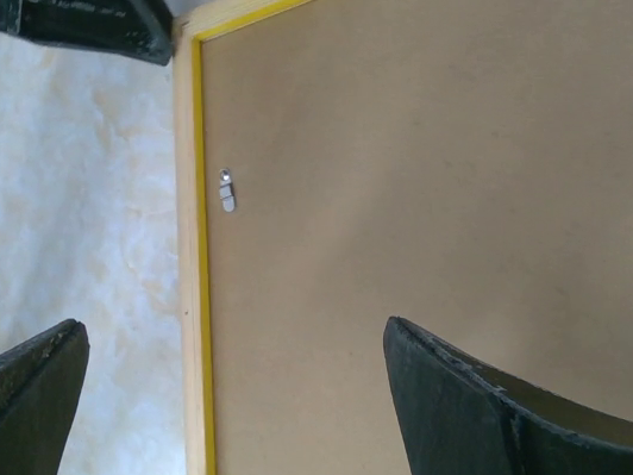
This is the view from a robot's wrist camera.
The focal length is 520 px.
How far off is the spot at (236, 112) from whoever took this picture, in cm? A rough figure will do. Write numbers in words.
twenty-eight centimetres
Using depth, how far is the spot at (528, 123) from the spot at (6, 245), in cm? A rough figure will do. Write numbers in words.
forty centimetres
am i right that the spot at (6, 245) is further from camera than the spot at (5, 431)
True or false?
true
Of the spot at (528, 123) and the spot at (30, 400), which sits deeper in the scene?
the spot at (528, 123)
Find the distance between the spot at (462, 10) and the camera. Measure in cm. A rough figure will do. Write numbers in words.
twenty-three centimetres
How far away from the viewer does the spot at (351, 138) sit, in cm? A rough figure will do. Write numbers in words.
twenty-five centimetres
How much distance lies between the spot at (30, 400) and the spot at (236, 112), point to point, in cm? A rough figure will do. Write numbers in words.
twenty-one centimetres
